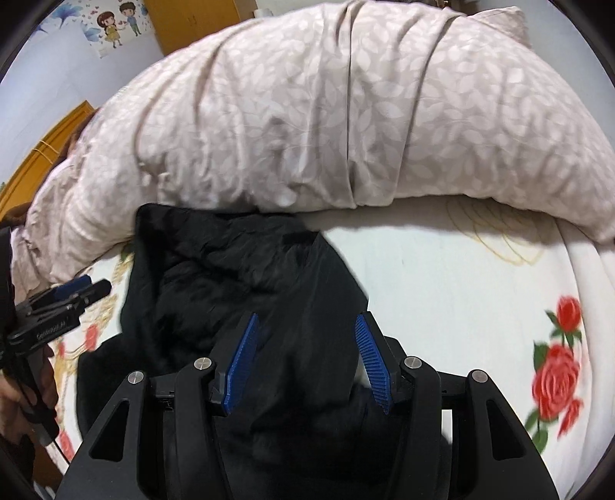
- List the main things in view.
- Duvet, black cloth, floral sheet, grippers
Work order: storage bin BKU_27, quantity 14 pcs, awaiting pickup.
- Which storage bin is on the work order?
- The storage bin is BKU_27.
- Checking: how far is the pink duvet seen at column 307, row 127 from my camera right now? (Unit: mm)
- 217 mm
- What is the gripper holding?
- Nothing, its jaws are open
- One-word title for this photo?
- Bedroom
